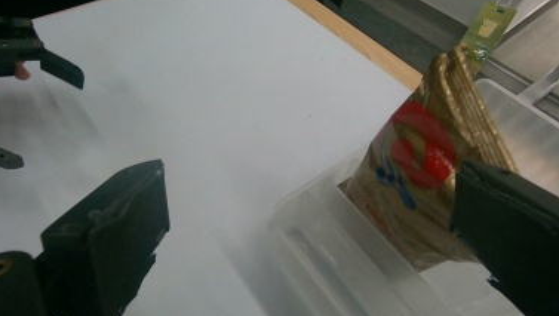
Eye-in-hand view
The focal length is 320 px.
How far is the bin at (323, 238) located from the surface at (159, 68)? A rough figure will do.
28 centimetres.

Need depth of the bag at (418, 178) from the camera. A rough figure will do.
15 centimetres.

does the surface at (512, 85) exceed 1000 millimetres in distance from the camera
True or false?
True.

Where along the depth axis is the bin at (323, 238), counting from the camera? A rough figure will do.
29 centimetres.

